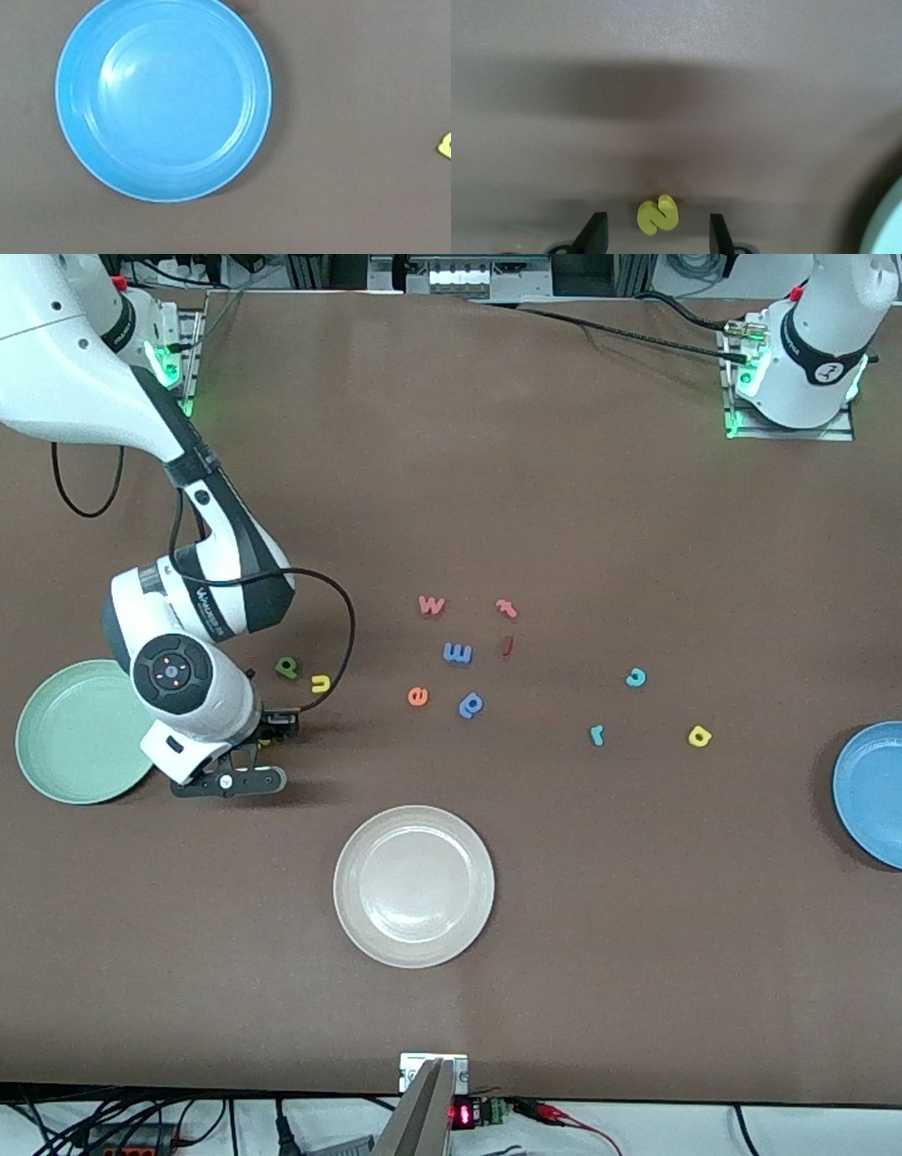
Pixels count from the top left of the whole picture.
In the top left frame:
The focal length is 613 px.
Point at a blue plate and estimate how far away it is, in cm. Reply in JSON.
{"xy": [161, 95], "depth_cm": 57.5}
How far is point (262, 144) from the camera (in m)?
0.581
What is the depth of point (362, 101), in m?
0.575
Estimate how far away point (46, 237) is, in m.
0.596
